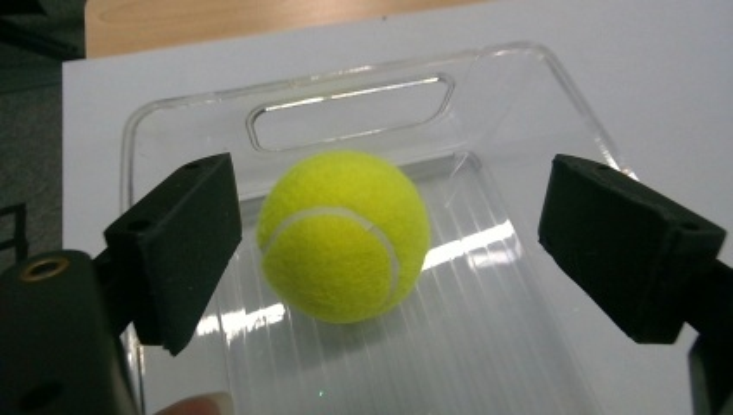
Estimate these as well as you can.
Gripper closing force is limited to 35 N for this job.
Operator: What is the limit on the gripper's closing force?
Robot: The closing force is limited to 35 N.
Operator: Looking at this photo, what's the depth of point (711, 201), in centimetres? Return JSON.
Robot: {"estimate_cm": 21.2}
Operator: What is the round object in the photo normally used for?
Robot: It is normally hit back and forth with rackets in a game of tennis.
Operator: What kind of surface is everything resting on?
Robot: A flat white surface
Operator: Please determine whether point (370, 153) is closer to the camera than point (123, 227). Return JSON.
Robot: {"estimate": false}
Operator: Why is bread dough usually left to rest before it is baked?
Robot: Resting gives the yeast time to make gas so the dough rises.
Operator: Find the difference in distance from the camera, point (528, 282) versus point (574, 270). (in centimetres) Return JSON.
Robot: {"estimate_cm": 9.0}
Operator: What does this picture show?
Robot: A yellow-green tennis ball sits in a clear plastic tray between two black gripper jaws.
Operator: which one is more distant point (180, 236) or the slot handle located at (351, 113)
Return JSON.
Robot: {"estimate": "slot handle located at (351, 113)"}
